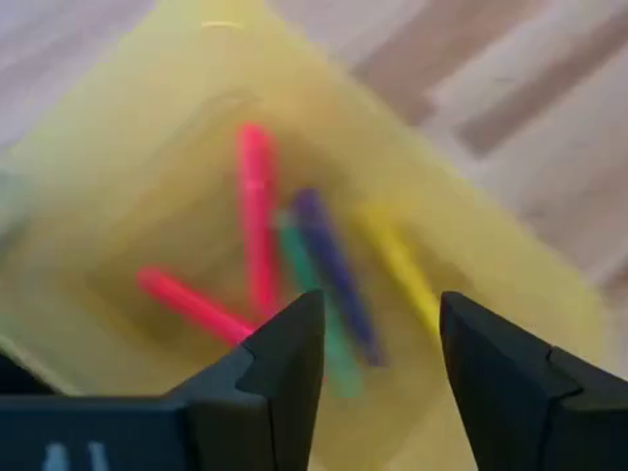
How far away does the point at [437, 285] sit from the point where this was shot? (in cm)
~20.1 centimetres
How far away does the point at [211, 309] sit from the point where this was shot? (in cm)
~18.6 centimetres
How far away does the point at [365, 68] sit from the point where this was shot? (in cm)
~20.3 centimetres
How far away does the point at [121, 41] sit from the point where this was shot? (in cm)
~19.5 centimetres
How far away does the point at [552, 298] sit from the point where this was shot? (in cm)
~20.5 centimetres
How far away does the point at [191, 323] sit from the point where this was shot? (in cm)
~19.2 centimetres
